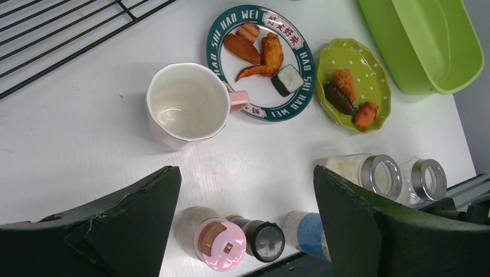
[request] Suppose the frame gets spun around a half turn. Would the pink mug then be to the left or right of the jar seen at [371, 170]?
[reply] Right
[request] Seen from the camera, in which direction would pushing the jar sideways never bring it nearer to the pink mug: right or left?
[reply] Right
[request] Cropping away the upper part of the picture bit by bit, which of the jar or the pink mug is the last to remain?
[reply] The jar
